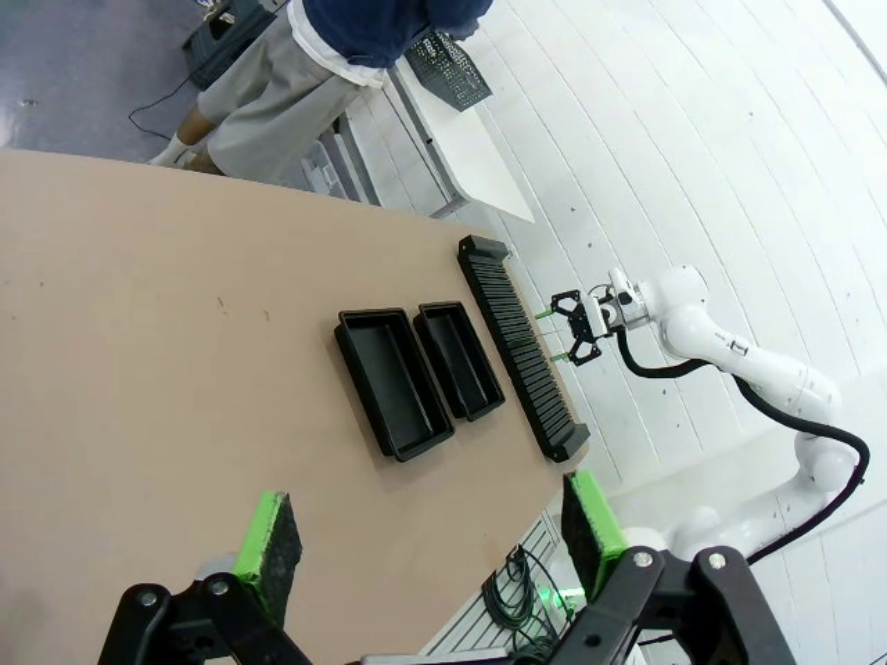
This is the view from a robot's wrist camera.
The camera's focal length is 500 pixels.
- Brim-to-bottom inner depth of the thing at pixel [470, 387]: 1.0in
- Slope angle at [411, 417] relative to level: 1 degree
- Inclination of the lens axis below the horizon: 28 degrees
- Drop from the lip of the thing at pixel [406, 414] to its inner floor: 1.0in
